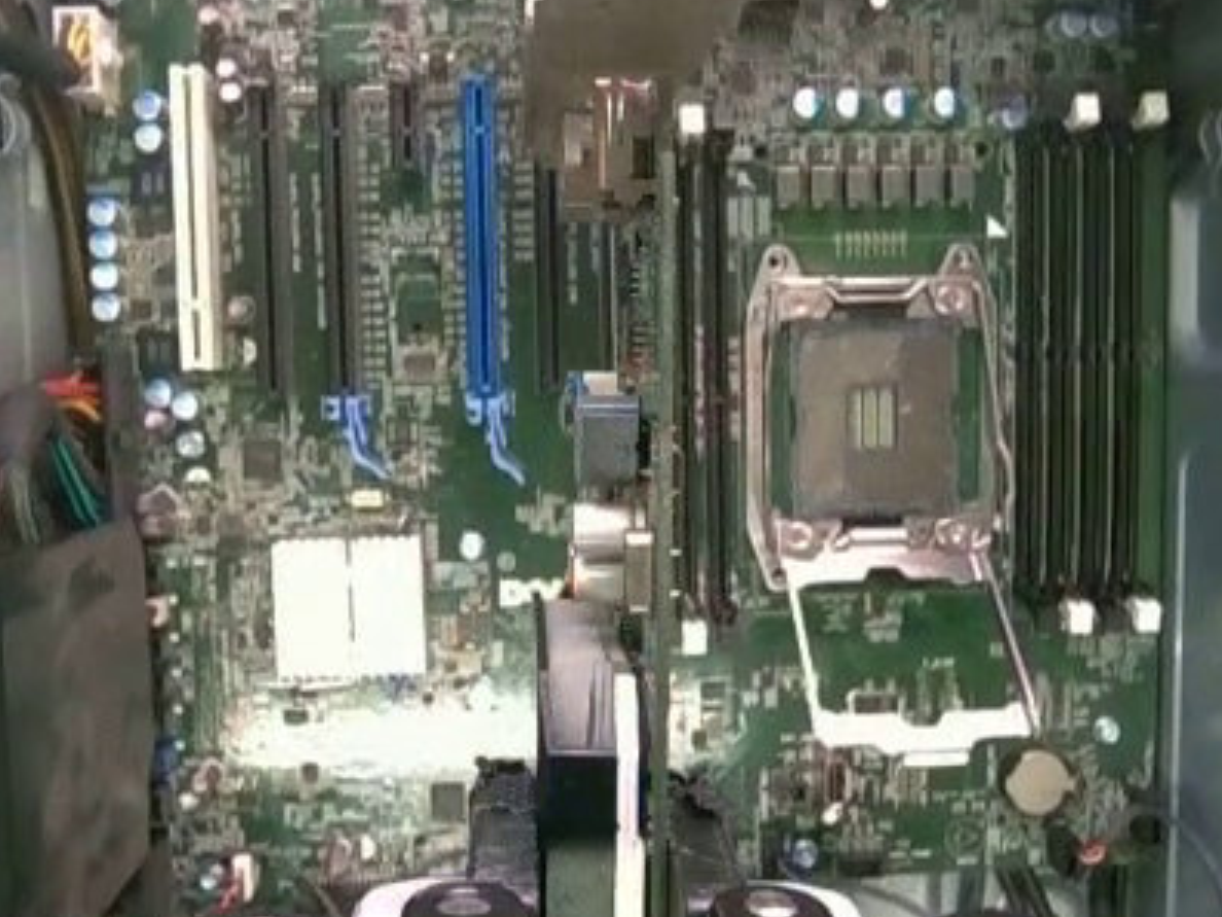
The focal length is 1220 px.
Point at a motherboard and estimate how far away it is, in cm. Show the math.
Location: (865, 294)
Endpoints: (140, 404), (1160, 351)
Apparent span = sqrt((1160 - 140)**2 + (404 - 351)**2) = 1021 px
Actual span ~ 30.5 cm
Depth = focal length * actual span / apparent span = 1220 * 30.5 / 1021 = 36.4 cm
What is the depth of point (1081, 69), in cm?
36.0
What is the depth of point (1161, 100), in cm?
34.4
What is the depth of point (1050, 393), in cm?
36.5
